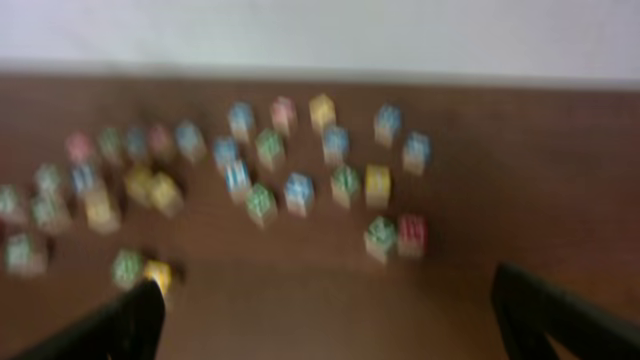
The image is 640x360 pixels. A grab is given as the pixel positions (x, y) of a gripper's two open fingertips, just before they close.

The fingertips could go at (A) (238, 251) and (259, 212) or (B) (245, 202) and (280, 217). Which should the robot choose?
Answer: B

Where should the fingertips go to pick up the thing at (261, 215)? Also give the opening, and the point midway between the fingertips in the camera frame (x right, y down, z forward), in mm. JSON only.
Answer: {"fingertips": [[247, 229], [277, 189]], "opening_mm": 71, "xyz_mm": [-75, 42, 453]}

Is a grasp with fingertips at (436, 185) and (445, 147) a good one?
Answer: No

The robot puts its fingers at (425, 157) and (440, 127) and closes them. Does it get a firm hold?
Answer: No

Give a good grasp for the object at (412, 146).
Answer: [[397, 152], [433, 163]]

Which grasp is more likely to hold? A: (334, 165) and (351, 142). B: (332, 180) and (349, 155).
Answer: A

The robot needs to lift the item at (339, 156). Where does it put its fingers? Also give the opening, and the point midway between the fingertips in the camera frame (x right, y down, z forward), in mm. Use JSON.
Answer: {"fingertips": [[320, 146], [353, 156]], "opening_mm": 55, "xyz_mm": [30, -42, 497]}

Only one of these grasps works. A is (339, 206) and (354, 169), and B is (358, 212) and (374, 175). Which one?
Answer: A

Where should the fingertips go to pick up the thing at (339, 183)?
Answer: [[324, 185], [370, 199]]

